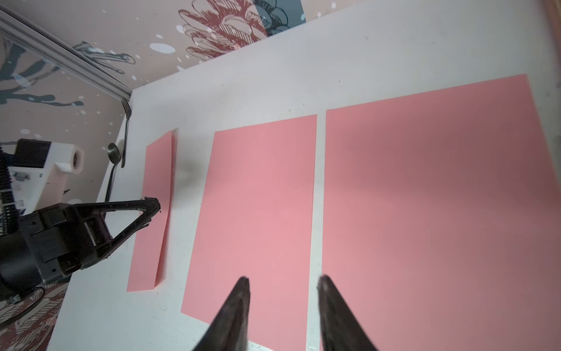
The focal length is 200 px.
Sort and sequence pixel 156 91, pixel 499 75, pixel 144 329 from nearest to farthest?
pixel 499 75
pixel 144 329
pixel 156 91

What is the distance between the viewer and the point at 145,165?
0.467 meters

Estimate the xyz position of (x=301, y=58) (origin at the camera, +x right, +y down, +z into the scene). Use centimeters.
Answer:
(3.5, -18.9, 34.7)

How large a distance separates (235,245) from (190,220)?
11.2 centimetres

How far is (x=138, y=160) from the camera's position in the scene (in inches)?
19.37

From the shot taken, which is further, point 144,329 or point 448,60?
point 144,329

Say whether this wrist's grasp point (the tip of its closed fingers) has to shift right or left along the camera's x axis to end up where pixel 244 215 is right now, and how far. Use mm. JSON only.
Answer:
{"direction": "left", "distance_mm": 58}

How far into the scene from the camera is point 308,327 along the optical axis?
0.749 ft

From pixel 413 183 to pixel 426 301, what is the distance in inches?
4.31

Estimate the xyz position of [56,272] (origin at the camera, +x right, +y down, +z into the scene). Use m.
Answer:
(-0.213, 0.088, 0.186)

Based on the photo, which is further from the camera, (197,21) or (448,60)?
(197,21)

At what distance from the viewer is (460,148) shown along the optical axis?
8.33 inches

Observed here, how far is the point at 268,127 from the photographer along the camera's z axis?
13.22 inches

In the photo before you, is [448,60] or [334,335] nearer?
[334,335]

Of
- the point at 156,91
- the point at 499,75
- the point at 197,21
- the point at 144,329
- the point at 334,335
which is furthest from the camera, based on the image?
the point at 156,91

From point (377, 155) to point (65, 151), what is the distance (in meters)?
0.365

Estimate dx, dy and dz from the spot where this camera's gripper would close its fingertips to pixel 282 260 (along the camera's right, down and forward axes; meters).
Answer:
(0.001, 0.057, 0.167)

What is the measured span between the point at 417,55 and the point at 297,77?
17.2 cm

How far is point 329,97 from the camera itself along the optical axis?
11.81 inches

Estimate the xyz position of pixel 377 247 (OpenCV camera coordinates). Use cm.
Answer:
(10.7, 7.7, 22.1)

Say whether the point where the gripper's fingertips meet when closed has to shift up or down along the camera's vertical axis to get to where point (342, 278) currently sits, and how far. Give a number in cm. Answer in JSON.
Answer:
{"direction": "down", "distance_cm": 6.2}

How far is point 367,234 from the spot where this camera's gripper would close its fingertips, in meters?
0.166

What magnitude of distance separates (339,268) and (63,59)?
810mm

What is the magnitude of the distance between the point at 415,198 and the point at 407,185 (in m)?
0.015

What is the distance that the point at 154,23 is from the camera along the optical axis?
0.449 meters

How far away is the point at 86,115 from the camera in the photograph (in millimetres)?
577

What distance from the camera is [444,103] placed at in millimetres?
230
